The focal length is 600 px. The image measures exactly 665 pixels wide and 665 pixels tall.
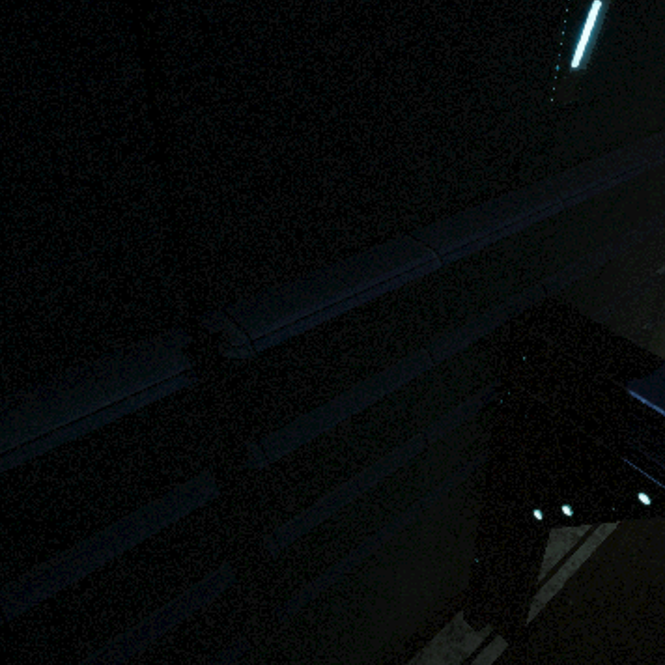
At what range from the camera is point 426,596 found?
774 cm

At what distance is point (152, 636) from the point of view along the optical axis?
14.3 feet

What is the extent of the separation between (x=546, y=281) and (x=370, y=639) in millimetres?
4551

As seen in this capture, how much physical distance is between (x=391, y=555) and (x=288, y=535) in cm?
162

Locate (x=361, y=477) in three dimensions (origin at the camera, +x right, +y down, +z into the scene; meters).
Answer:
(0.29, 1.15, 5.11)

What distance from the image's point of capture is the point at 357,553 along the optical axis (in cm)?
566

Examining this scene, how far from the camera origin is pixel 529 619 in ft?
26.8

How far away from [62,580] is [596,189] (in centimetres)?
483

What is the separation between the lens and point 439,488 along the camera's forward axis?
6.10m

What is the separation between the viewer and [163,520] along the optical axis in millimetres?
3871

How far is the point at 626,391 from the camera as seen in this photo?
173 inches

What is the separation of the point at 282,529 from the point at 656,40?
5.25 meters

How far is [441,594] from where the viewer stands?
8046 millimetres

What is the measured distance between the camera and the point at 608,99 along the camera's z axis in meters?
4.80

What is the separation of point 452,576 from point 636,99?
616 cm

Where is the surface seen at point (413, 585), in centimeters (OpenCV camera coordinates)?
(102, 288, 730)

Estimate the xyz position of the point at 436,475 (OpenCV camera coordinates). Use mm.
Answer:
(1027, 1319, 5781)
